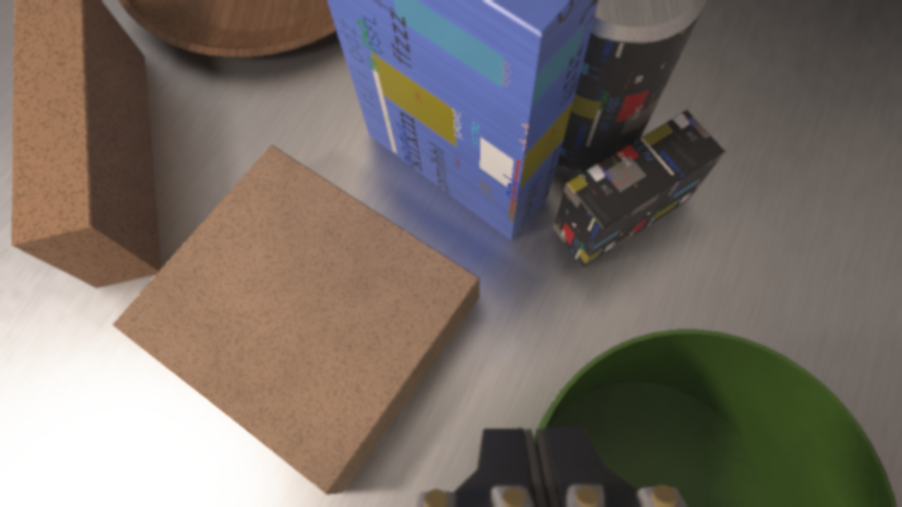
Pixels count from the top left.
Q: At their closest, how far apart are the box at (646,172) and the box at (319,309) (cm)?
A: 5.7
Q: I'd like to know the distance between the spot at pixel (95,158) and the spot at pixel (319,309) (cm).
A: 13.3
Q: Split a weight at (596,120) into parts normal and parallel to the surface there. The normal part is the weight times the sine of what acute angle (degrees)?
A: 0
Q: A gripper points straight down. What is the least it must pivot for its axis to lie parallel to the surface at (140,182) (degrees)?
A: 0
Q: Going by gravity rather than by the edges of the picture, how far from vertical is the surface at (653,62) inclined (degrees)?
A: 0
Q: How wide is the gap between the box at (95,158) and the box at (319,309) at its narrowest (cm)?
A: 2.0
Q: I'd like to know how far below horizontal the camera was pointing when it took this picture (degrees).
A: 70
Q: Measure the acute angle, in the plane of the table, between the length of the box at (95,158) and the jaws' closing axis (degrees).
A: 77
